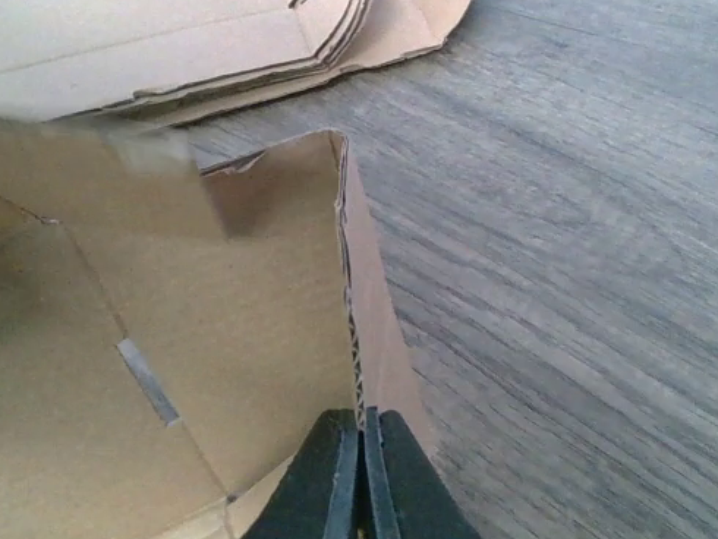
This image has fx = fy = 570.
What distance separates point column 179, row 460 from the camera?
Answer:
156 millimetres or so.
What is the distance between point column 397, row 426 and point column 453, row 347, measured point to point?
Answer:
It's about 111 millimetres.
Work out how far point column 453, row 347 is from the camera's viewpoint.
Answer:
Point column 453, row 347 sits about 194 millimetres away.
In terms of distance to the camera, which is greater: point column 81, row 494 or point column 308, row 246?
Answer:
Point column 81, row 494, by depth.
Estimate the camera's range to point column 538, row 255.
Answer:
About 210 millimetres.
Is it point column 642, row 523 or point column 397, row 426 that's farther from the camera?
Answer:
Point column 642, row 523 is the more distant one.
